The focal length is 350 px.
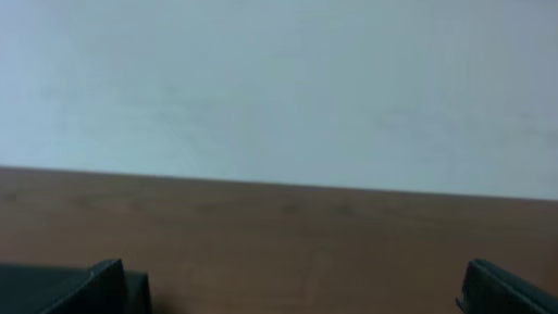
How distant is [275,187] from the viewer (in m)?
0.648

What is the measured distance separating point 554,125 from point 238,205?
1.874 ft

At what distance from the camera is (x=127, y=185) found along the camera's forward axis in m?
0.624

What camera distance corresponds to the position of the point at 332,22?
0.550 m

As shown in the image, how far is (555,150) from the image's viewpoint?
24.49 inches

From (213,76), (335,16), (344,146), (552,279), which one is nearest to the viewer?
(552,279)

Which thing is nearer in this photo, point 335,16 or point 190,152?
point 335,16

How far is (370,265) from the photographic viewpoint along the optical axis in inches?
17.90

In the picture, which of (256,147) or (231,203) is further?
(256,147)

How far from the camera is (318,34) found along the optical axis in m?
0.556

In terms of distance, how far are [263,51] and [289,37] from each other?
0.154 feet

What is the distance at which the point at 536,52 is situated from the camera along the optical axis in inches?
22.02

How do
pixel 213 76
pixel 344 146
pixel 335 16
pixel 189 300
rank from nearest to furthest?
pixel 189 300 → pixel 335 16 → pixel 213 76 → pixel 344 146

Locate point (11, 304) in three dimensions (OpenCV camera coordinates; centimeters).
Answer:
(-19.8, 11.0, 26.5)

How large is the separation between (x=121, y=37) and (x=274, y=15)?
245 millimetres

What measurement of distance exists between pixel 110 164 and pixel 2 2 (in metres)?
0.293

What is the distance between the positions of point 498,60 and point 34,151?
0.817 meters

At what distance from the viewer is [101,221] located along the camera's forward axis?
1.697 feet

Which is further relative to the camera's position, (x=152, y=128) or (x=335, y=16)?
(x=152, y=128)

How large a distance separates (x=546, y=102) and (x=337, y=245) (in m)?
0.449

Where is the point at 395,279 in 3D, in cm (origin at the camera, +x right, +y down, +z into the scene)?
(14.5, 15.3, 43.2)

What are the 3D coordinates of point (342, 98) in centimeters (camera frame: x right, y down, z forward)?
(10.7, -9.9, 59.2)

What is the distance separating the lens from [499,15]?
0.540 meters
